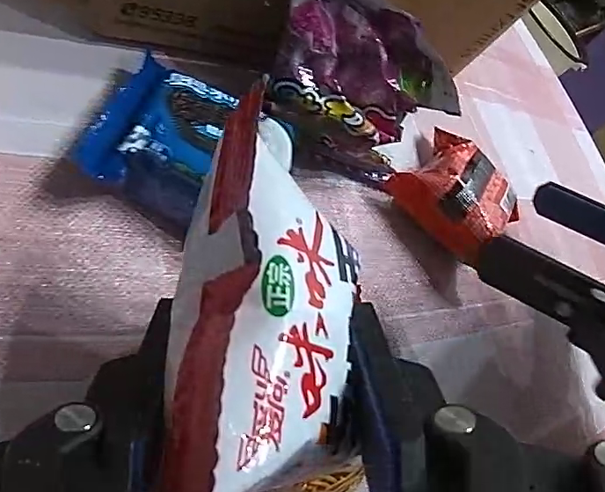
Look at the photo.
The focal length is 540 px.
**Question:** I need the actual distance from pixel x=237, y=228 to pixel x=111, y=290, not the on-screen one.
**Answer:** 0.098 m

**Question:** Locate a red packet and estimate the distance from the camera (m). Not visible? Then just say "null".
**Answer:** x=457, y=197, 0.247 m

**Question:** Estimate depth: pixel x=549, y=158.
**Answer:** 0.408 m

